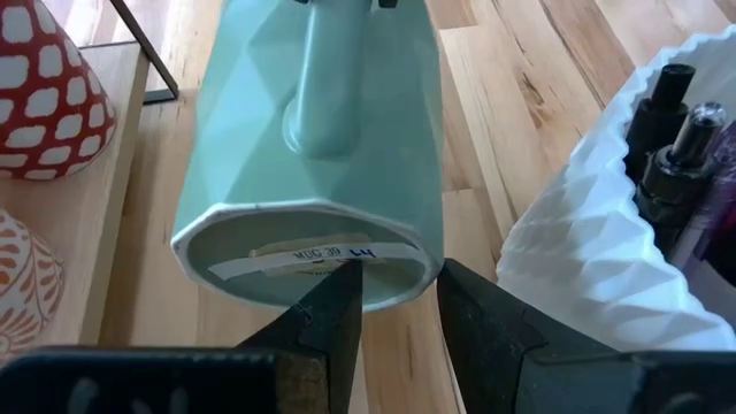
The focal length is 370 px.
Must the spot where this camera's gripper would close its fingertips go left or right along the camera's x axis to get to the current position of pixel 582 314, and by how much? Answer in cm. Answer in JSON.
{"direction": "right", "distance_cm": 5.6}

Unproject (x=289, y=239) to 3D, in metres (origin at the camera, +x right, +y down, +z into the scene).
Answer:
(-0.021, 0.008, 0.096)

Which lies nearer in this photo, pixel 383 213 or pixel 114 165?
pixel 383 213

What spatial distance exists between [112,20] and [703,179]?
41.2 cm

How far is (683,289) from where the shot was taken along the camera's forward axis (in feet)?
0.27

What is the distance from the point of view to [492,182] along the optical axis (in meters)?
0.23

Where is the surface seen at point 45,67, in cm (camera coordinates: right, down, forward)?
(-13.8, -6.1, 15.7)

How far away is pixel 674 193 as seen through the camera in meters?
0.08

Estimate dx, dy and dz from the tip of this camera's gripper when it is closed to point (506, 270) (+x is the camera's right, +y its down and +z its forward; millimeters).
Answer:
(57, 11, 73)

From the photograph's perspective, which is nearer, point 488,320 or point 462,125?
point 488,320

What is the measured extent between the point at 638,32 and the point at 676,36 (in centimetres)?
2.7

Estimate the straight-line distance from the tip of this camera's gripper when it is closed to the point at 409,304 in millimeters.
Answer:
100

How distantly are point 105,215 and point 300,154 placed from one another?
0.16 meters

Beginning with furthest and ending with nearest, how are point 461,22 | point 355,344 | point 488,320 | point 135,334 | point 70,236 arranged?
1. point 461,22
2. point 135,334
3. point 70,236
4. point 355,344
5. point 488,320

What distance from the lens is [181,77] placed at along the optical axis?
286 mm

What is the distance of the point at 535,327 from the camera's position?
6.5 cm

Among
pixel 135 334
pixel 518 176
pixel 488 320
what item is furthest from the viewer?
pixel 518 176

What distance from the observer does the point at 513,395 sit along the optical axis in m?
0.06

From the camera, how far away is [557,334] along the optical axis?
2.47 inches

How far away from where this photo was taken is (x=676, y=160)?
79 mm

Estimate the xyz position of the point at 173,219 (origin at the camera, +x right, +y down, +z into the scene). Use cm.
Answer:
(-12.4, 0.5, 23.2)

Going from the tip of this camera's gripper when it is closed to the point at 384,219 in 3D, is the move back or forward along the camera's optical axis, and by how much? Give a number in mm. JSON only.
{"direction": "back", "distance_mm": 29}

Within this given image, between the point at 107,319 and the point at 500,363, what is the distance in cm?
22.2

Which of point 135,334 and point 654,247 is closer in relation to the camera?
point 654,247

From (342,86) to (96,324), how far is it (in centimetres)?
17.0

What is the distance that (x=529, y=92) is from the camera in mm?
265

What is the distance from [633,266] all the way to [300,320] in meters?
0.08
